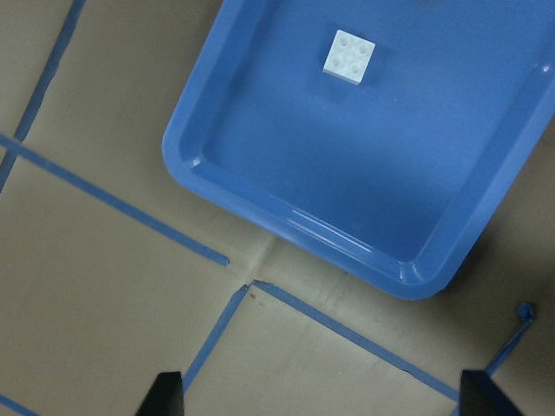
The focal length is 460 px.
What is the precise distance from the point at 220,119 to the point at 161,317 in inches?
7.43

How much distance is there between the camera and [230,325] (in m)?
0.418

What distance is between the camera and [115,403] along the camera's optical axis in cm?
45.0

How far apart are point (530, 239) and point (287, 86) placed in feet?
0.758

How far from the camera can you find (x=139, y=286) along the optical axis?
416 millimetres

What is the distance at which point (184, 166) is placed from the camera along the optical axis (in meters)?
0.354

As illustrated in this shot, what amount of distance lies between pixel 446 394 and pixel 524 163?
0.707 ft

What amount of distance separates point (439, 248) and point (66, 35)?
337mm

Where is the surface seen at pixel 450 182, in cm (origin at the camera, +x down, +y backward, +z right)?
(-2.0, -35.5, 13.6)

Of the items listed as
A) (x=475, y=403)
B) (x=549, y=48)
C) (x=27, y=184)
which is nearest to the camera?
(x=475, y=403)

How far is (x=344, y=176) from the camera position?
1.219ft

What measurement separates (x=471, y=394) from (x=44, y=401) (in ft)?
1.498

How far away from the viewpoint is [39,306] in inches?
16.83

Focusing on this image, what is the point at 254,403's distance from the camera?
0.434m

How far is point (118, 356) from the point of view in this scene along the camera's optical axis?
1.432 ft

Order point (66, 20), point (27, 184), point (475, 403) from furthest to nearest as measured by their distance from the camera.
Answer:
point (27, 184), point (66, 20), point (475, 403)

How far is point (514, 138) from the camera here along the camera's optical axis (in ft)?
1.098

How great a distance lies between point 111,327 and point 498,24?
1.355 ft

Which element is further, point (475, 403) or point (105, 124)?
point (105, 124)

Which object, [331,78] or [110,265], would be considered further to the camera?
[110,265]

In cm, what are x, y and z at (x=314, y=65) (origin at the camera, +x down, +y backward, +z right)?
(-11.1, -35.7, 2.9)

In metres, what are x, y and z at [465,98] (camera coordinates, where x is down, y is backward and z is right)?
(-0.085, -0.350, 0.146)
